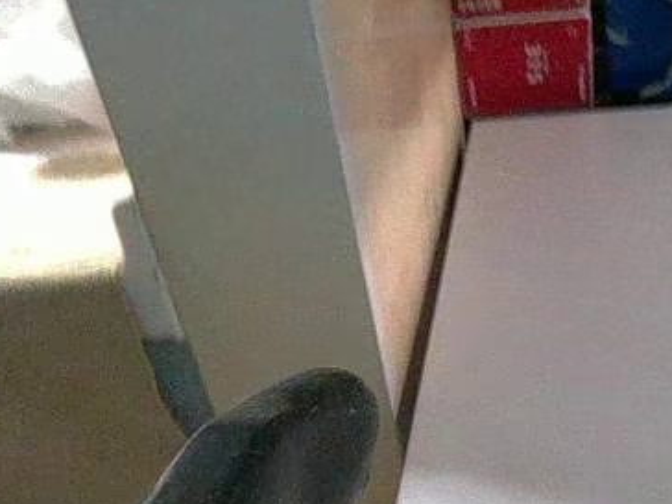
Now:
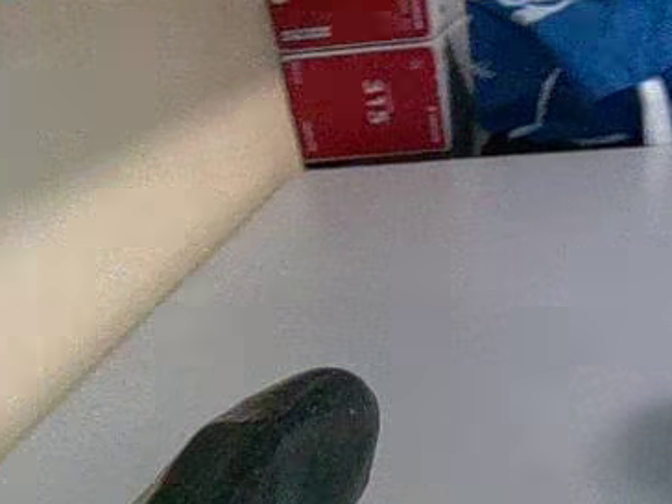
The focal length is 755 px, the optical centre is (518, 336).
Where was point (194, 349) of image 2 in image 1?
[523, 235]
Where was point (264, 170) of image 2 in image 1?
[458, 120]
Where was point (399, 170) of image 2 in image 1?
[568, 121]
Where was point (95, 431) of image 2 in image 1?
[497, 282]
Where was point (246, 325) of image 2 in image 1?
[549, 220]
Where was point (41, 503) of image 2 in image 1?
[503, 319]
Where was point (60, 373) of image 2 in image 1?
[433, 250]
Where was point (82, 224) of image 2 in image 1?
[426, 138]
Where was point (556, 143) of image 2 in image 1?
out of view
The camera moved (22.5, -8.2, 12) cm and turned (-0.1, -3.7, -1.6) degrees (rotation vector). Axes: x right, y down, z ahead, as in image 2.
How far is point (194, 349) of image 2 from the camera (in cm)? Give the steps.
Match in image 1: (523, 235)
Lens distortion: small
Corrected for the turn = (523, 235) rotated by (0.1, 3.7, 1.6) degrees = (575, 234)
Shift in x = 575 − 194 = 381 px
Pixels from centre = 575 − 518 = 57 px
Depth = (focal length × move right − pixels from centre × move ahead) / shift = (755 × 22.5 − 57 × 12) / 381 = (16987.5 − 684) / 381 = 16303.5 / 381 = 42.8 cm
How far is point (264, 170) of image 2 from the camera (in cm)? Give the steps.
Match in image 1: (458, 120)
Lens distortion: small
Corrected for the turn = (458, 120) rotated by (0.1, 3.7, 1.6) degrees = (513, 118)
Shift in x = 513 − 264 = 249 px
Pixels from centre = 513 − 518 = -5 px
Depth = (focal length × move right − pixels from centre × move ahead) / shift = (755 × 22.5 − (-5) × 12) / 249 = (16987.5 − (-60)) / 249 = 17047.5 / 249 = 68.5 cm
